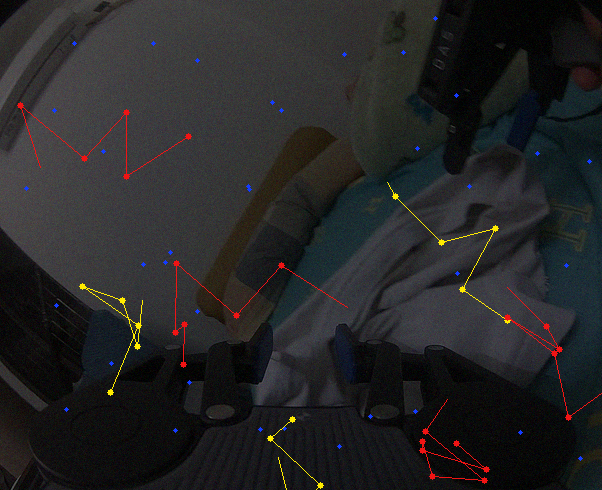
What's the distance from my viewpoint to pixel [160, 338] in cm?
110.1 centimeters.

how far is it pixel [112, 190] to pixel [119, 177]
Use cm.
6.0 centimeters.

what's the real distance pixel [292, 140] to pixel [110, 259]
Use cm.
93.5 centimeters.

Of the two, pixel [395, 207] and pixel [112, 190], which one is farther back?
Pixel [112, 190].

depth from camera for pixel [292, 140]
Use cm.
106.8 centimeters.

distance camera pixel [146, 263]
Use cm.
105.5 centimeters.

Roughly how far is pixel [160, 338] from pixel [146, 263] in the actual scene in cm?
33.7 centimeters.

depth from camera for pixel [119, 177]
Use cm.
98.2 centimeters.

